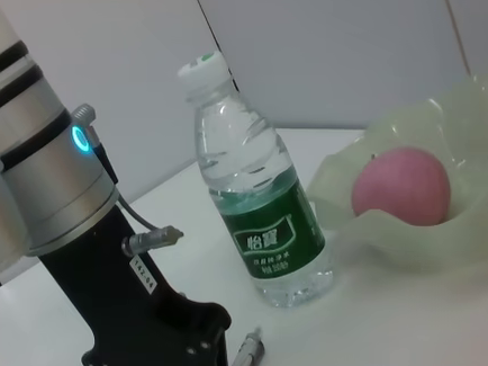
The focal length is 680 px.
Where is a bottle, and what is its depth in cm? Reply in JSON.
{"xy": [243, 158], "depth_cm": 44.1}
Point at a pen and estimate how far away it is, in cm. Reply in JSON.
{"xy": [247, 358], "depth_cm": 44.1}
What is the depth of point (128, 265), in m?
0.334
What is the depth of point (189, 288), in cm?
59.1
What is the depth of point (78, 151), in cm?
31.2
